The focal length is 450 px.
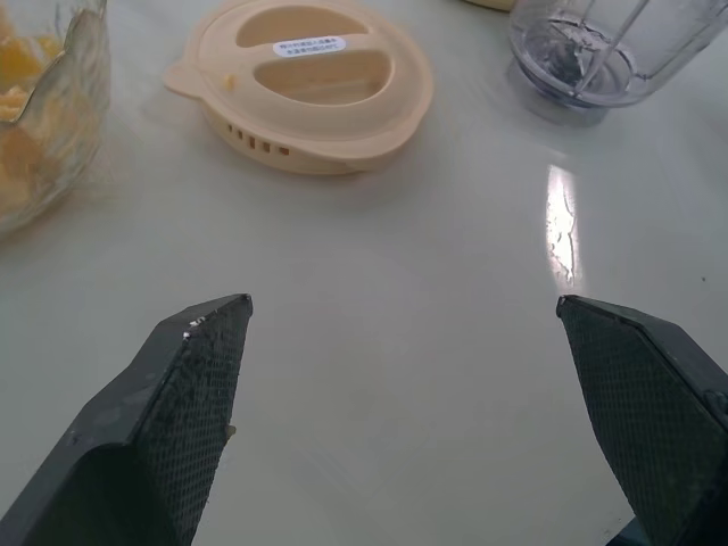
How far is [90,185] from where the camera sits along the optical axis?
19.8 cm

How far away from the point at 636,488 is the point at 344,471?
0.330 feet

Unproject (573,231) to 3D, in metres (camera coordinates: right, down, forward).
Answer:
(0.117, -0.023, 0.245)

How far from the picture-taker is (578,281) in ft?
0.74

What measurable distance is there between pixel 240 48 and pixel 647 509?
0.24 metres

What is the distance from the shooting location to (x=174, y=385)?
0.06 meters

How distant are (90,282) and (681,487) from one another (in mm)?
191

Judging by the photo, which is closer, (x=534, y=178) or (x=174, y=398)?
(x=174, y=398)

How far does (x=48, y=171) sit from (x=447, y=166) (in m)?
0.19

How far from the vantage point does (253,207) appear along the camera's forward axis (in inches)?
8.24

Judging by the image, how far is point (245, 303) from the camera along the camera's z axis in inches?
3.88

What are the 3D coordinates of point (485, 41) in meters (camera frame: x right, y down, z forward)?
(0.091, -0.170, 0.326)

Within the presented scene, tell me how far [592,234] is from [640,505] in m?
0.20

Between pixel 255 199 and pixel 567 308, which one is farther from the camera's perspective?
pixel 255 199

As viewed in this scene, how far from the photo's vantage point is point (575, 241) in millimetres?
241

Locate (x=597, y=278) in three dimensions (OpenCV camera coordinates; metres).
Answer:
(0.123, 0.002, 0.231)

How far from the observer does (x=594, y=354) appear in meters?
0.09

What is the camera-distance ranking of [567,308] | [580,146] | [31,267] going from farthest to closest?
[580,146]
[31,267]
[567,308]

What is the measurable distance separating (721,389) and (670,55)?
0.895 ft

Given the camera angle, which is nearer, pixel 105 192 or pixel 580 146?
pixel 105 192

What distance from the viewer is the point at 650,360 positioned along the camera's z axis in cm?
7.0

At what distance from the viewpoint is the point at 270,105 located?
0.21m

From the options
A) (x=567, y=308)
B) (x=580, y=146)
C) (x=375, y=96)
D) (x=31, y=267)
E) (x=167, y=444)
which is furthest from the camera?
(x=580, y=146)
